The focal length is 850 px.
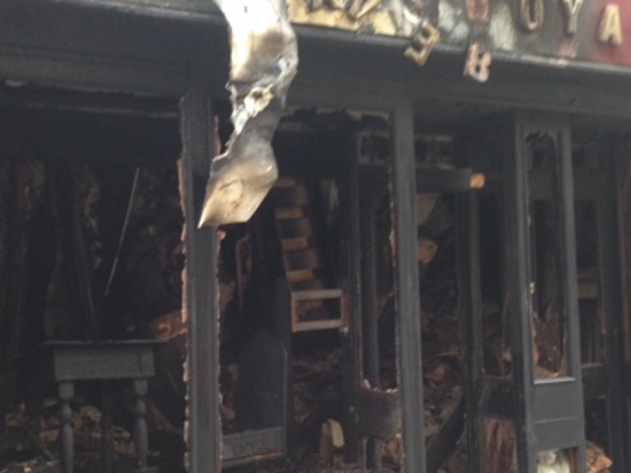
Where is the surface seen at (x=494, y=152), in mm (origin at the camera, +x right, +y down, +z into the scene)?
(1125, -530, 5324)

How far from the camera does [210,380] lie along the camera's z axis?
3.99m

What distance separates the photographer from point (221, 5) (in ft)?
11.8

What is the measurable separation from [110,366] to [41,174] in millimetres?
1585

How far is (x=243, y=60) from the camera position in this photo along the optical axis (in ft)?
11.5

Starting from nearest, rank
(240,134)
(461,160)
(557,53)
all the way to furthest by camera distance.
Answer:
(240,134)
(557,53)
(461,160)

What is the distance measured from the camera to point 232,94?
3565 mm

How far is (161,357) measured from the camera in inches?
246

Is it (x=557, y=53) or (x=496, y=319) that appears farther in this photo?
(x=496, y=319)

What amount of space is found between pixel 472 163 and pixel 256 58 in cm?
236

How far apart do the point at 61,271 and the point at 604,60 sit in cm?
387

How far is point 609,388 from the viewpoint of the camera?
6233mm

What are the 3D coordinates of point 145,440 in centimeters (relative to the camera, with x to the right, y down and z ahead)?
(-104, 125, 529)

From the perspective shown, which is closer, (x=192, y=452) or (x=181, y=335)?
(x=192, y=452)

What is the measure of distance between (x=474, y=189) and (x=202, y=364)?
2.29 m

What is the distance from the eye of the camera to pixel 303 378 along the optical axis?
647 cm

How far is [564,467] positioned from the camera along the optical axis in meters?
5.25

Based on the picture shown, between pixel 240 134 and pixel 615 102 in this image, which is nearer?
pixel 240 134

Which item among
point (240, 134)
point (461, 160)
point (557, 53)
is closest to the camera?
point (240, 134)

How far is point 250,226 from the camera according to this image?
6.40 metres

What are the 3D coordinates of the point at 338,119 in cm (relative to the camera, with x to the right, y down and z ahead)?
(16, -77, 565)

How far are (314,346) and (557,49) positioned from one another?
3044 mm

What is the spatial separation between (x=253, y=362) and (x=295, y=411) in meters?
0.52
